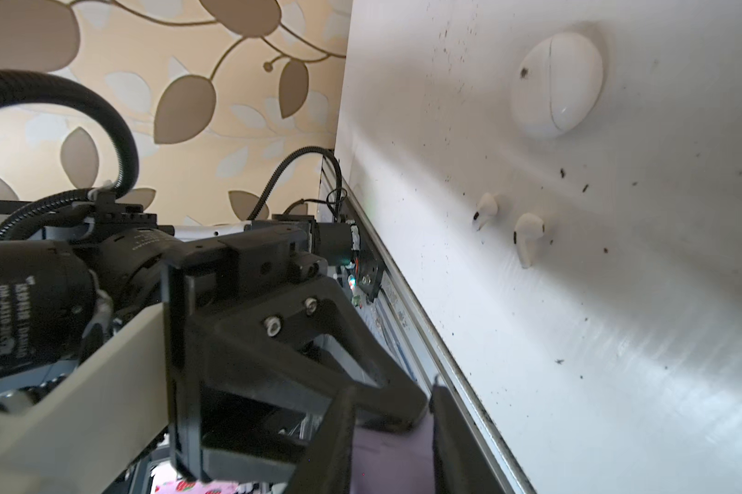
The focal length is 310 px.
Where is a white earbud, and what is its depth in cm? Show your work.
Position in the image: (529, 231)
Edge pixels: (518, 256), (535, 215)
Size in pixels = sqrt((535 - 518)**2 + (256 - 215)**2) = 44 px
Real size ~ 2.5 cm
Distance from the camera = focal length * real size / size in pixels = 310 * 2.5 / 44 = 17.6 cm
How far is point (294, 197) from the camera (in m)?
0.753
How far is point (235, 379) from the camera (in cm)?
11.0
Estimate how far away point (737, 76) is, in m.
0.113
